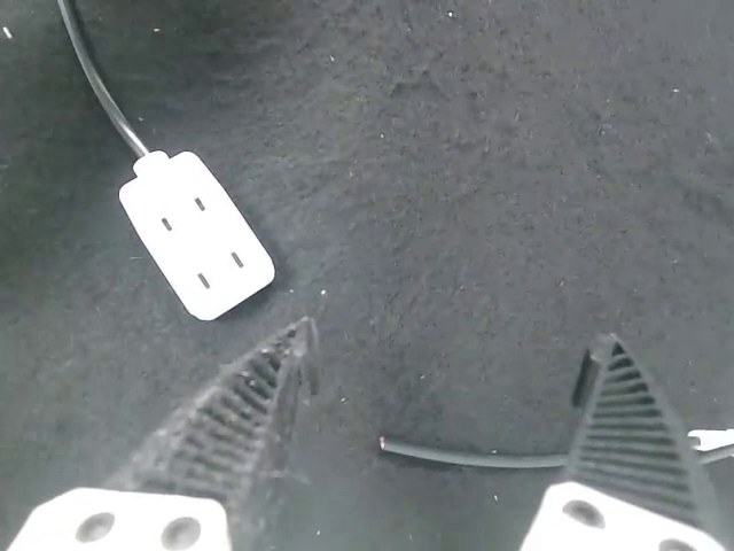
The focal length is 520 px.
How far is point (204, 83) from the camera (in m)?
0.189
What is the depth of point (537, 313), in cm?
20.5
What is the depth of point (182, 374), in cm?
17.6
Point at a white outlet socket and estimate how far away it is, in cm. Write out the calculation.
Position in the image: (197, 233)
Edges: (144, 157), (240, 301)
Size in the image = √((240 - 144)² + (301 - 157)²) = 173 px
Real size ≈ 5.8 cm
Depth = focal length · real size / size in the image = 520 · 5.8 / 173 = 17.4 cm
